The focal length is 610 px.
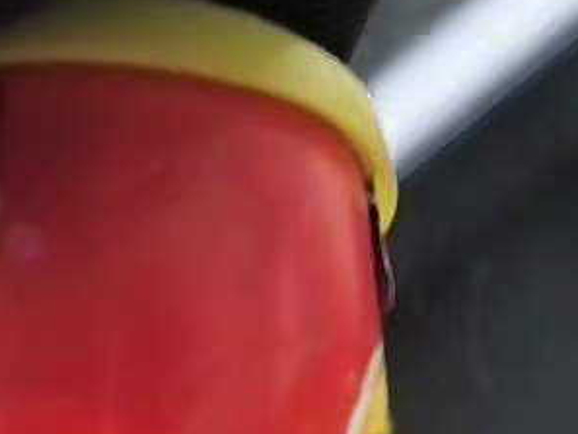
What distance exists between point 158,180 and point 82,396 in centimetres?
2.4

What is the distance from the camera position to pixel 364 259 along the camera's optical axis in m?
0.09

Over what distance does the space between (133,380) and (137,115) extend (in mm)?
27

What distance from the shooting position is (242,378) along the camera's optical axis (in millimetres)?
65

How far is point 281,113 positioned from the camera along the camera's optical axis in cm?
7.6

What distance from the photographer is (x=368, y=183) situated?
9.0cm

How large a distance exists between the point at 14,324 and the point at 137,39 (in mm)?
32

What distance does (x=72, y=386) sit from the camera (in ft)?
0.18

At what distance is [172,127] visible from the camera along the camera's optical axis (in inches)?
2.62

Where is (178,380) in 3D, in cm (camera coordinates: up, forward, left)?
(-1.7, 6.1, 1.1)

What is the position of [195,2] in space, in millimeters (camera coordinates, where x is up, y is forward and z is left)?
(22, 71, 10)

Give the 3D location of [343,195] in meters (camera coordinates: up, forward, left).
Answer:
(0.002, 0.083, -0.007)

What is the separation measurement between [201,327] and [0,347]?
2.1 cm

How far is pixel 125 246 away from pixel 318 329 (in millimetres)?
26

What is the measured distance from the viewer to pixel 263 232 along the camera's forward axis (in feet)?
0.23

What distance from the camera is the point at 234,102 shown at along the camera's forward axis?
7.2 centimetres

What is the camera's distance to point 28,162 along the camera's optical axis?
61mm

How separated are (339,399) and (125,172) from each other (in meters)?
0.04
